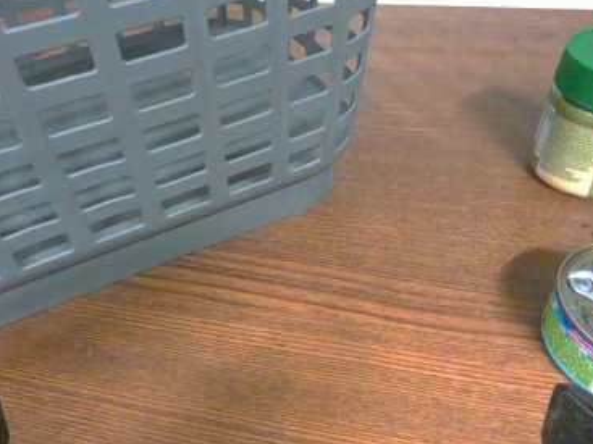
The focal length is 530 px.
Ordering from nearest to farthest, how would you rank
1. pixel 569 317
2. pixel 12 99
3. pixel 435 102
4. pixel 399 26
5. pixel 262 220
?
pixel 12 99 → pixel 569 317 → pixel 262 220 → pixel 435 102 → pixel 399 26

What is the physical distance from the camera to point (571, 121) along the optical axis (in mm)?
311

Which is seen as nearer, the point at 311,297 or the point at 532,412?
the point at 532,412

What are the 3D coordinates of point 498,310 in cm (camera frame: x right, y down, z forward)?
(10.6, 4.7, 27.9)

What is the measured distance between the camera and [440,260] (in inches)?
11.97

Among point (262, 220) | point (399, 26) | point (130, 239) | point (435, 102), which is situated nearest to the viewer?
point (130, 239)

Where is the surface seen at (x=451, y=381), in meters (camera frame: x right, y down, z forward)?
(0.073, 0.075, 0.250)

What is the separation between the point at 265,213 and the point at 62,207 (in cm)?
12.2

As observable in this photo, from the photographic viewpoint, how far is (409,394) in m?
0.246

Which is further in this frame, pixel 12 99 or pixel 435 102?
pixel 435 102

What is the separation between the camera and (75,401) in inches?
9.73

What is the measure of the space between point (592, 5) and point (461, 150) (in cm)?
30.6

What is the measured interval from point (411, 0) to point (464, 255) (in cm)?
37.9

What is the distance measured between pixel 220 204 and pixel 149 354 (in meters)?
0.086

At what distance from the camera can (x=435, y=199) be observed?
0.342 metres

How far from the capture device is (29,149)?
0.208 meters

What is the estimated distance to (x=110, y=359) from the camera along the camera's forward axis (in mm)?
264

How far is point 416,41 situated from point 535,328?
329mm

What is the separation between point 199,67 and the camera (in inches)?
8.37

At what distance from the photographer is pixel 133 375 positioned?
0.841 ft

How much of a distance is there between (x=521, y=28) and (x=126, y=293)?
45.0 cm

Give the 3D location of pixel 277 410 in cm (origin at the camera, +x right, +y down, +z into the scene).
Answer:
(-0.9, 8.7, 24.2)

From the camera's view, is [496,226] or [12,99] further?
[496,226]
